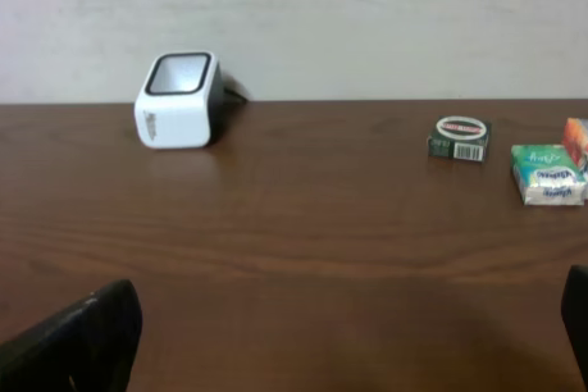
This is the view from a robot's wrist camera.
Ignore everything else; how wide is the green box at pixel (x=457, y=140) in cm? No need to be exact. Leave out the unit.
Answer: 6
